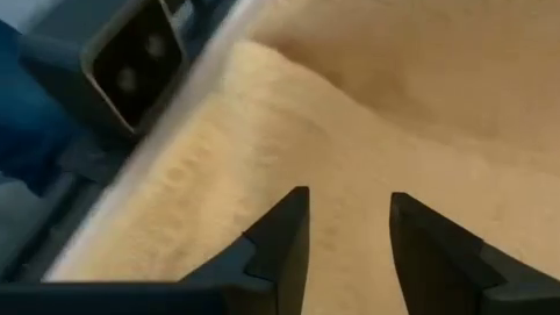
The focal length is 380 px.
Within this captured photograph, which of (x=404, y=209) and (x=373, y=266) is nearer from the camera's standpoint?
(x=404, y=209)

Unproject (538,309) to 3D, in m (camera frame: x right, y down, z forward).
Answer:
(0.032, 0.019, 0.044)

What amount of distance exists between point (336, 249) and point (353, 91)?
6.6 centimetres

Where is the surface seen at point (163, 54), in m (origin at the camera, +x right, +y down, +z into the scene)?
(-0.046, -0.041, 0.152)

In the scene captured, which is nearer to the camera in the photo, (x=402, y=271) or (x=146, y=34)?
(x=402, y=271)

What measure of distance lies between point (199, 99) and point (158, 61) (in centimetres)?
2.8

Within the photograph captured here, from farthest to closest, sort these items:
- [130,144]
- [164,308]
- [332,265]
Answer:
[130,144], [332,265], [164,308]

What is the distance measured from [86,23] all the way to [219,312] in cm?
11.8

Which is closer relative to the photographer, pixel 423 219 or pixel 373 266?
pixel 423 219

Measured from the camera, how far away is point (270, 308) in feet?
0.178

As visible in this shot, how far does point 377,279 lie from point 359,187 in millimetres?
32

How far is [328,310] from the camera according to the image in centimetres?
12.1

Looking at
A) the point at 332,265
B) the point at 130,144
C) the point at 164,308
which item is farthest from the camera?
the point at 130,144

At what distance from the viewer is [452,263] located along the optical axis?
0.215 ft

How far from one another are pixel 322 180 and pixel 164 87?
7.9cm

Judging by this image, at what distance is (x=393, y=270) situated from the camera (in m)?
0.125

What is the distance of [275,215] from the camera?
0.085 metres

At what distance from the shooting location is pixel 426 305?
7.7 centimetres

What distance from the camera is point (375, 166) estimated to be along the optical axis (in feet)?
0.458

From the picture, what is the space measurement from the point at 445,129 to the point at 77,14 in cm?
13.9

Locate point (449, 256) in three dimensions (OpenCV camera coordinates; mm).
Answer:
(31, 18, 67)

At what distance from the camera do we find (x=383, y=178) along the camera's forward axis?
13.8cm

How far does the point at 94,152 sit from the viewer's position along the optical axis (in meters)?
0.159
